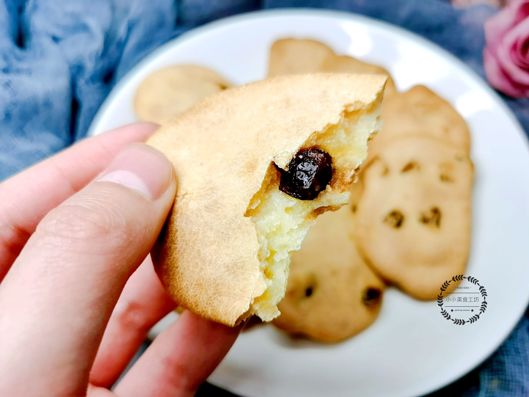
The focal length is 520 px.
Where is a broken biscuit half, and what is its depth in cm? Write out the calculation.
Pixel: (257, 186)
Endpoints: (179, 303), (334, 74)
Size in the image = √((334 − 179)² + (303 − 74)²) = 277 px
Physical size ≈ 5.8 cm
Distance from the camera = focal length × physical size / size in the image = 520 × 5.8 / 277 = 10.9 cm
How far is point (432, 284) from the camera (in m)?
0.15
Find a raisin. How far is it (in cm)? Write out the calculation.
Pixel: (306, 174)
Endpoints: (285, 193), (328, 153)
Size in the image = √((328 − 285)² + (193 − 153)²) = 59 px
Physical size ≈ 1.2 cm
Distance from the camera = focal length × physical size / size in the image = 520 × 1.2 / 59 = 10.6 cm
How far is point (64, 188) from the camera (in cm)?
13.9
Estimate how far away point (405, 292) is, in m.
0.16
